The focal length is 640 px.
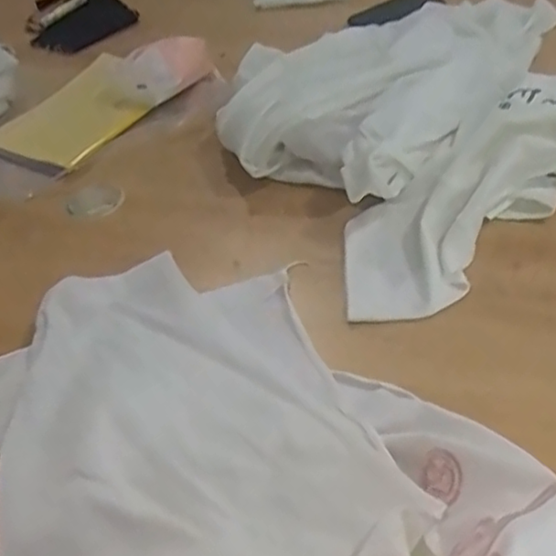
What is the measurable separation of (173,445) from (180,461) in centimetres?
1.4

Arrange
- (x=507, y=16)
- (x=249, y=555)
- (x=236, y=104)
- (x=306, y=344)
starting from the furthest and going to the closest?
(x=507, y=16) → (x=236, y=104) → (x=306, y=344) → (x=249, y=555)

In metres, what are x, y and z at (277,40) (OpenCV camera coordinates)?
(-0.001, -0.385, 1.021)

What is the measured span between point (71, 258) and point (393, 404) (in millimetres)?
389

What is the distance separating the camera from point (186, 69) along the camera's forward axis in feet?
2.719

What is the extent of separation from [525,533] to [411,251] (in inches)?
12.08

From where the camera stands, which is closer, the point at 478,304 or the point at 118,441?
the point at 118,441

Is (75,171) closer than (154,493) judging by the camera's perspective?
No

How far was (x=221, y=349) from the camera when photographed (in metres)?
0.537

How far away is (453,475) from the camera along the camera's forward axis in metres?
0.410

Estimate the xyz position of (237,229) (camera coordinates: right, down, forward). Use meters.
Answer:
(-0.042, -0.050, 0.658)

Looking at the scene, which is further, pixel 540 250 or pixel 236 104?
pixel 236 104

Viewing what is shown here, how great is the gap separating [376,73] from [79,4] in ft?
2.044

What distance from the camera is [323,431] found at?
46.4 centimetres

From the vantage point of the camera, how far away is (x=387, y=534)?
0.388 meters

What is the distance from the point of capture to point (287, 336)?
54.0cm

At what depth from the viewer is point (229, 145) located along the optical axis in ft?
2.252

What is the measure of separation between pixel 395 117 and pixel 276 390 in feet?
0.966

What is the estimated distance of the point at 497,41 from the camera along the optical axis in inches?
31.91

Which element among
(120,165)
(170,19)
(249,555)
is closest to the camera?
(249,555)

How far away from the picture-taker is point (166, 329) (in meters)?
0.552

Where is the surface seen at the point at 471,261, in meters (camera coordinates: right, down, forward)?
(0.176, -0.015, 0.577)

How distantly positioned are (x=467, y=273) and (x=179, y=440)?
288mm
